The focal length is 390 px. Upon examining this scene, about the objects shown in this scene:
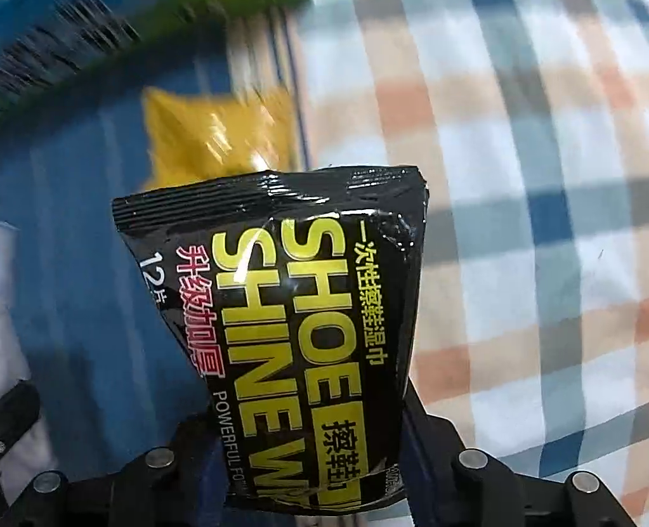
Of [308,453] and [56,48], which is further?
[56,48]

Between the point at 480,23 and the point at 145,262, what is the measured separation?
0.292 metres

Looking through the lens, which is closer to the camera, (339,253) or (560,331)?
(339,253)

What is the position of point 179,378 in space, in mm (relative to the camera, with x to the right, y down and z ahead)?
(-104, 83, 260)

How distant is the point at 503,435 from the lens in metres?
0.227

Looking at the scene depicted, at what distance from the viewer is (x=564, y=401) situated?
0.223 m

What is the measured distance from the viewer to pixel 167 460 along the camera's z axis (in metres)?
0.071

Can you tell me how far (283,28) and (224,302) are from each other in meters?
0.253

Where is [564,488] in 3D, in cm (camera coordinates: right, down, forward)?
(5.1, 4.7, 6.1)

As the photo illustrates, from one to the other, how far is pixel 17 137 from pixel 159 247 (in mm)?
356

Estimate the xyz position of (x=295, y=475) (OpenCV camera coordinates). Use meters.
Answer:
(-0.007, 0.054, 0.089)

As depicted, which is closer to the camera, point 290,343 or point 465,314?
point 290,343

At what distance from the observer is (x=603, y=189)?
0.227 meters

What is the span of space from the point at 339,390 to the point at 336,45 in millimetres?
248

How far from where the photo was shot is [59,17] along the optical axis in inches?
7.79

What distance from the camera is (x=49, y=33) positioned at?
210mm

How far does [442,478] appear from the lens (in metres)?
0.067

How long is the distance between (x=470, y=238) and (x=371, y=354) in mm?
174

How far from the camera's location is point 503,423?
0.746ft

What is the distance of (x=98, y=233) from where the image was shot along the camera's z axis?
270mm

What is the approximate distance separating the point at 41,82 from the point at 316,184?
13.98 inches
